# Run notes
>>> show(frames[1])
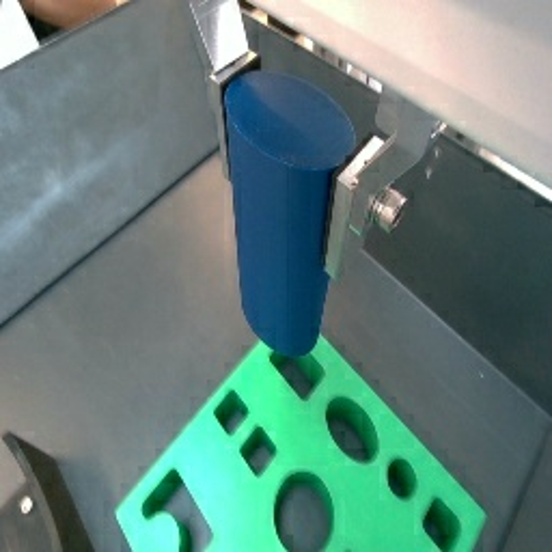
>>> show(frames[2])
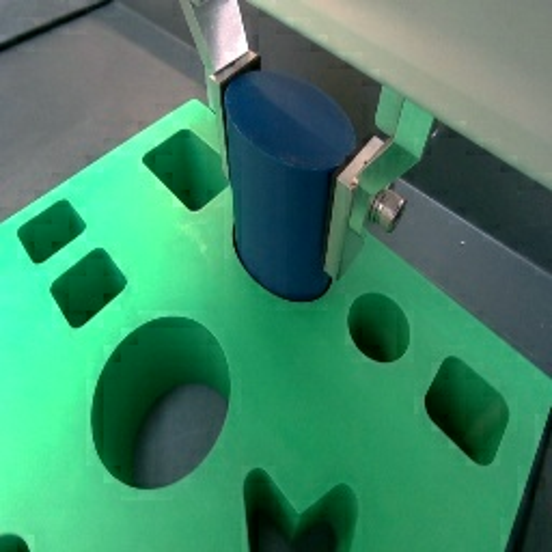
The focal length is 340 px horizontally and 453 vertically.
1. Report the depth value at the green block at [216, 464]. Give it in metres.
~0.115 m.
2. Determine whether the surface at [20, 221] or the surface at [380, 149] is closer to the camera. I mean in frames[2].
The surface at [380, 149].
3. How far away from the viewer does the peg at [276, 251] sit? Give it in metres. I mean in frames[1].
~0.134 m.
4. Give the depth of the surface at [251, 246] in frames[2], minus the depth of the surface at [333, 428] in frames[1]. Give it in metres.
-0.220 m.
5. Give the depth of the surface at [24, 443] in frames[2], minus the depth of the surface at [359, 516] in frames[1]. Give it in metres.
-0.169 m.
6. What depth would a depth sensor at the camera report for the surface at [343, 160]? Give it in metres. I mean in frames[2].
~0.108 m.
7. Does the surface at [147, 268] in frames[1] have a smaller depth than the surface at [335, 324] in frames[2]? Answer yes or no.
No.
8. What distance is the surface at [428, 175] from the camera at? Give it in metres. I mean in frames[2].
~0.249 m.
